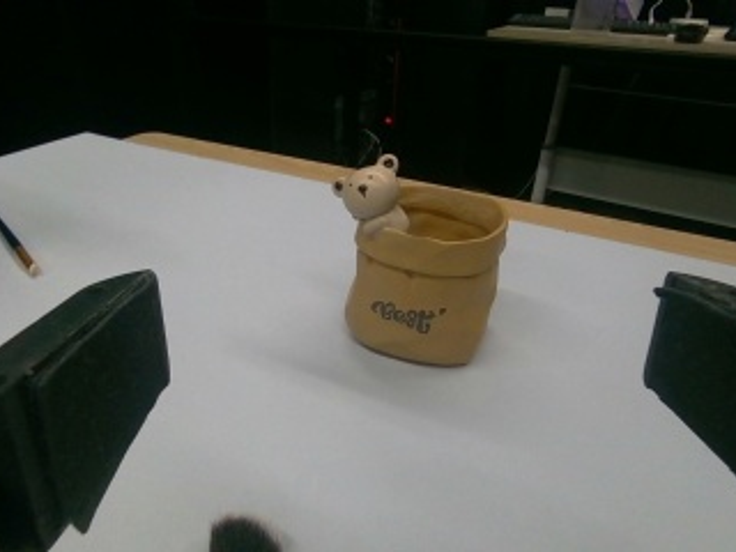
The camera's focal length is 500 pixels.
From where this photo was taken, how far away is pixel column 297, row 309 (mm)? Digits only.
316
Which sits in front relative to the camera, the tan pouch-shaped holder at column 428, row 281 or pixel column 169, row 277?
tan pouch-shaped holder at column 428, row 281
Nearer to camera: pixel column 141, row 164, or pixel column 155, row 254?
pixel column 155, row 254
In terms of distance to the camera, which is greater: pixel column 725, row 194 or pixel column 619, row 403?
pixel column 725, row 194
